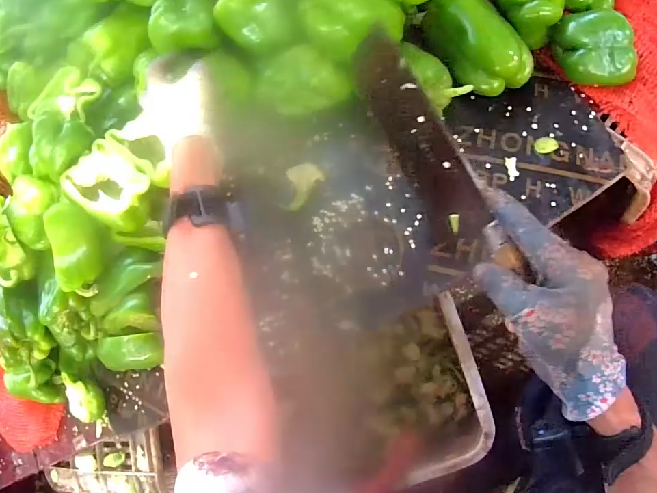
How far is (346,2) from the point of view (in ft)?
1.18

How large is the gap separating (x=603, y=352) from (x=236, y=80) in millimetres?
443

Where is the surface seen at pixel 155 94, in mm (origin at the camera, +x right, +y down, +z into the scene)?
(-172, -152, 376)

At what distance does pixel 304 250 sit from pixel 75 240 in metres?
0.25

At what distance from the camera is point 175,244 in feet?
0.94

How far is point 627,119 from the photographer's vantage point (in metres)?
0.37

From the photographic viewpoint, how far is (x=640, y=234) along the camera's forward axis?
1.419 ft

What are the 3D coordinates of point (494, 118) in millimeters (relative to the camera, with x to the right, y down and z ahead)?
(182, -137, 418)

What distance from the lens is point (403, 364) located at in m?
0.65

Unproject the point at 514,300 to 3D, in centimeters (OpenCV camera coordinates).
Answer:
(11.5, 3.4, 24.1)

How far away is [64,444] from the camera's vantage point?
489 millimetres

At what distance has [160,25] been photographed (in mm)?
393

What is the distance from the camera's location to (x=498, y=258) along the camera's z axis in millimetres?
261

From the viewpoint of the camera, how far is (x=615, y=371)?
214 millimetres

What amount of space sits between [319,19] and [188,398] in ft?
1.16
